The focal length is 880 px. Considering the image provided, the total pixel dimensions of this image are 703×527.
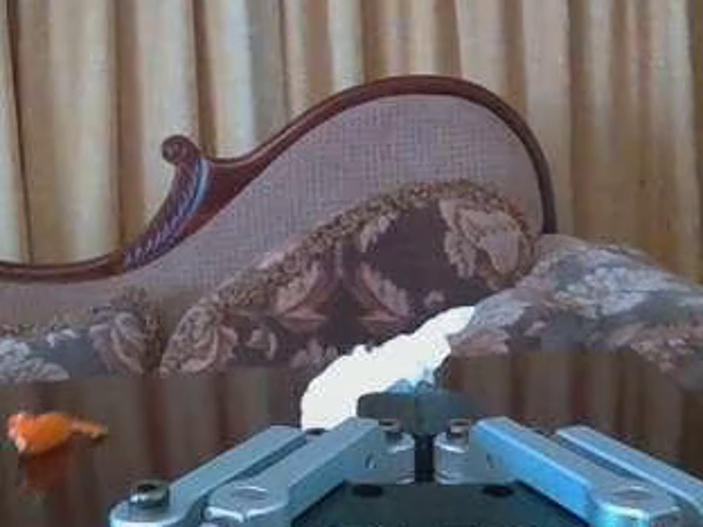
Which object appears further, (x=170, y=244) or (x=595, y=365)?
(x=170, y=244)

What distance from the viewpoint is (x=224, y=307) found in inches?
65.70

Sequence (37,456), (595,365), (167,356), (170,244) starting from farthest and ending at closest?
(170,244)
(167,356)
(595,365)
(37,456)

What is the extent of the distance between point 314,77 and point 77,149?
673 mm

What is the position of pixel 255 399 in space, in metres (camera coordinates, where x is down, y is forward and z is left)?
(0.101, 0.671, 0.071)

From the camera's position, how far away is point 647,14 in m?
2.490

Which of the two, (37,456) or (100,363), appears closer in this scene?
(37,456)

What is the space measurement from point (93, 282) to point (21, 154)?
2.203 ft

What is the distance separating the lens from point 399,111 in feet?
6.186

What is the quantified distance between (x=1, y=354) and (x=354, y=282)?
2.220 ft

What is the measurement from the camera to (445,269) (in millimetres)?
1658

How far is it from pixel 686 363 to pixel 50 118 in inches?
73.18

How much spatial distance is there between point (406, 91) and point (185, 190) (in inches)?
20.65

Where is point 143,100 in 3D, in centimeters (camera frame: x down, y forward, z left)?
(-44.6, 239.0, 56.6)

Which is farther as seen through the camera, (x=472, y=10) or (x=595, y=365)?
(x=472, y=10)

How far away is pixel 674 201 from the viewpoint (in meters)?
2.510

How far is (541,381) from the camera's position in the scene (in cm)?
68.9

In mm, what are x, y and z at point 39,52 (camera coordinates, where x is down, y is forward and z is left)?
(-568, 2353, 839)

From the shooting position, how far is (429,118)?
6.174 ft

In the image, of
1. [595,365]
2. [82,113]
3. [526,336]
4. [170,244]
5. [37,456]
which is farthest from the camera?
[82,113]

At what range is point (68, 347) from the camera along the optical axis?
169.4 centimetres

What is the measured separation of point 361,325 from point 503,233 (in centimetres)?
32.4

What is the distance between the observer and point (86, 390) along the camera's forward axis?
0.712 metres
